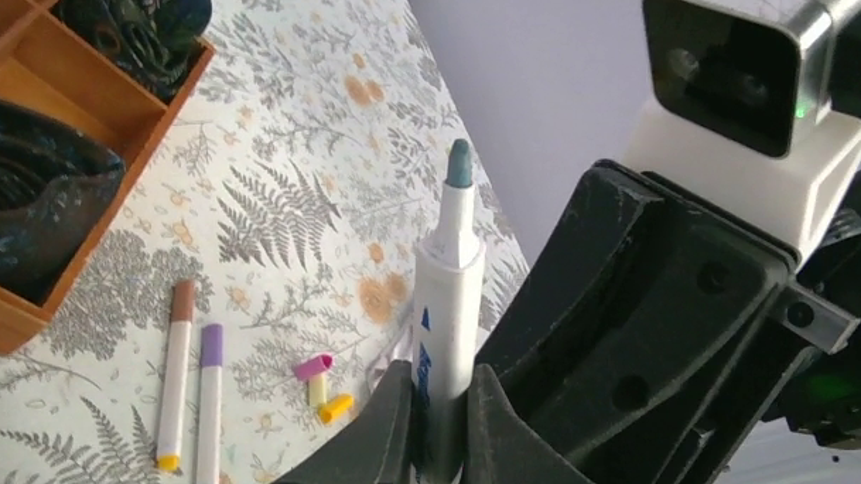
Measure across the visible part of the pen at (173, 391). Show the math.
True size ~ 12.1 cm
Edges: (167, 470), (183, 280)
Apparent size = sqrt((183 - 167)**2 + (470 - 280)**2) = 191 px
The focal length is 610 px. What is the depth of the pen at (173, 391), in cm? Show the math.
Depth = focal length * true size / apparent size = 610 * 12.1 / 191 = 38.6 cm
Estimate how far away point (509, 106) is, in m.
0.922
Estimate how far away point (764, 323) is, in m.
0.159
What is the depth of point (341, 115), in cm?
64.1
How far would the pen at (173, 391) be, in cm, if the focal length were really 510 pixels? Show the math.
Depth = focal length * true size / apparent size = 510 * 12.1 / 191 = 32.3 cm
